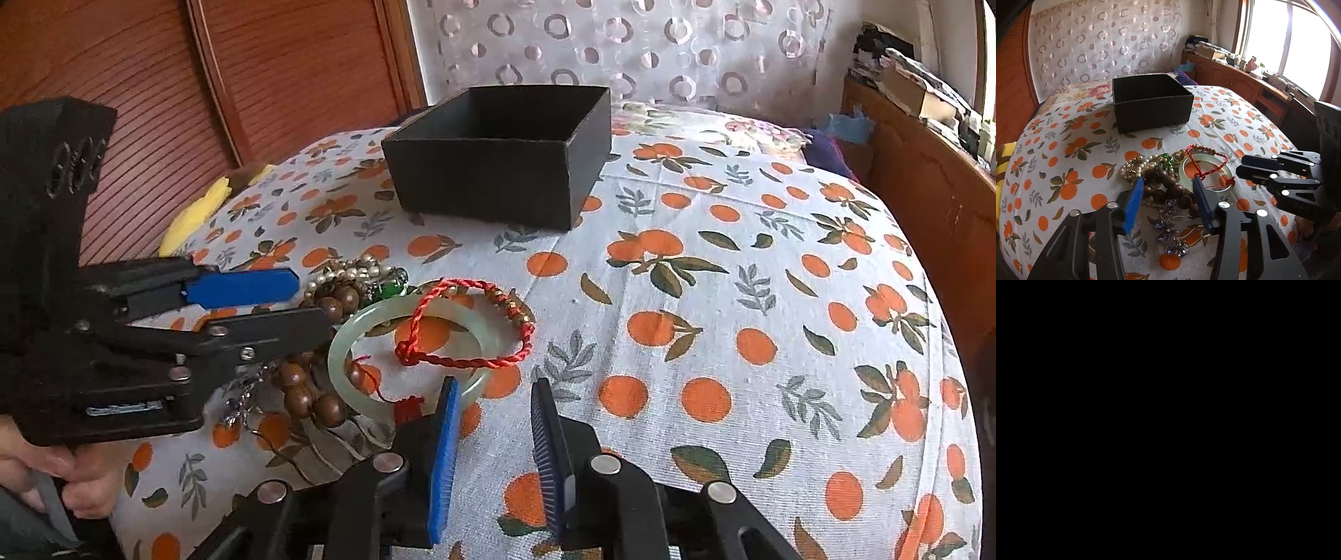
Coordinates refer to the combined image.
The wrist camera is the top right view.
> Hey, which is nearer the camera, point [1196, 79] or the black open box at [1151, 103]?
The black open box at [1151, 103].
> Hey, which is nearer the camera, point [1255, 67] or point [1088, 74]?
Point [1255, 67].
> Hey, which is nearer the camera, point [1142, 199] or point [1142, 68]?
Point [1142, 199].
